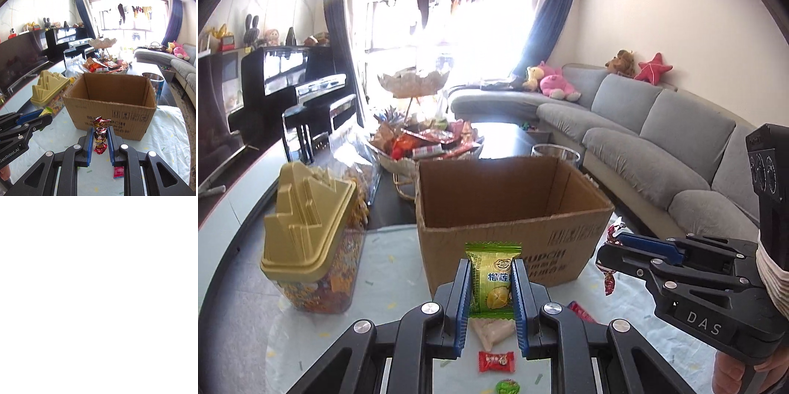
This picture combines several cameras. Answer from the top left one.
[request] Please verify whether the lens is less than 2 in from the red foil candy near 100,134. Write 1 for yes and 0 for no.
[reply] 0
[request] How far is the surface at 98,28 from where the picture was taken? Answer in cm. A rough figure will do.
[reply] That's 316 cm.
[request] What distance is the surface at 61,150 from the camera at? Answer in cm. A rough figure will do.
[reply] I'd say 25 cm.
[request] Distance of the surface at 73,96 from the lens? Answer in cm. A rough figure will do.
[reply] Roughly 29 cm.
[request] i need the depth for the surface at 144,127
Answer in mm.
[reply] I'd estimate 200 mm.
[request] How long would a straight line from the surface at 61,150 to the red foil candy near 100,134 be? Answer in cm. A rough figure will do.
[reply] My estimate is 24 cm.
